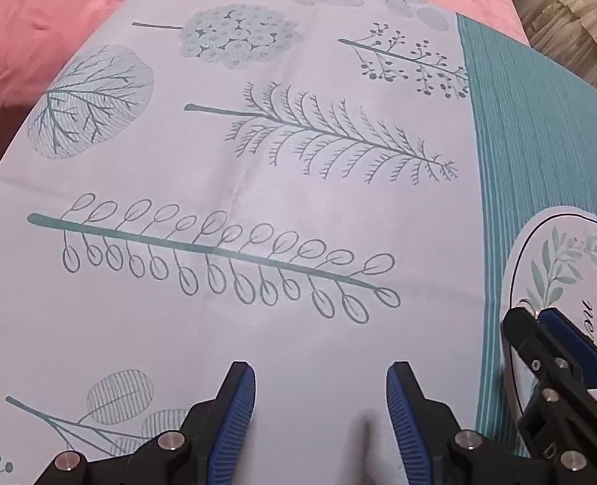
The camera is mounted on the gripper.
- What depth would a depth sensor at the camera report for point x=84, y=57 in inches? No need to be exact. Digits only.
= 8
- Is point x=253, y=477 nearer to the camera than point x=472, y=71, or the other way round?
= point x=253, y=477
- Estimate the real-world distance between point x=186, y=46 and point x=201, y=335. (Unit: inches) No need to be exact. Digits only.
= 8
